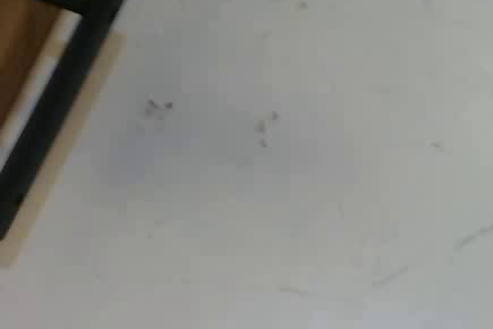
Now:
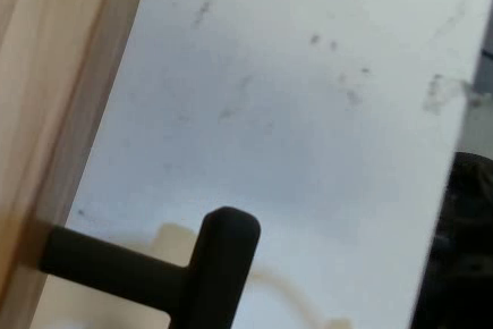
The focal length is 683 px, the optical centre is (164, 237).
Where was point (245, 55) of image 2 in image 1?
out of view
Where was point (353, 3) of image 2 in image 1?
out of view
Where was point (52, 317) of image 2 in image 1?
[422, 197]
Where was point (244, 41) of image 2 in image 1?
out of view
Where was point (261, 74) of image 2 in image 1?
out of view
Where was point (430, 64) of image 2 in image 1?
out of view
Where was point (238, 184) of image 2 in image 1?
out of view
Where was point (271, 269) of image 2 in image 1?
out of view
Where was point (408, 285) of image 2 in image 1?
out of view
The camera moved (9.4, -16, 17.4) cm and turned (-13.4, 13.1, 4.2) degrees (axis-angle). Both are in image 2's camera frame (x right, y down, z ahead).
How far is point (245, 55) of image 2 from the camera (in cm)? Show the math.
In image 1: out of view, so can't triangulate
Depth ≈ 26.1 cm
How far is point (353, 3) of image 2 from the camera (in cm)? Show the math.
In image 1: out of view, so can't triangulate
Depth ≈ 26.6 cm
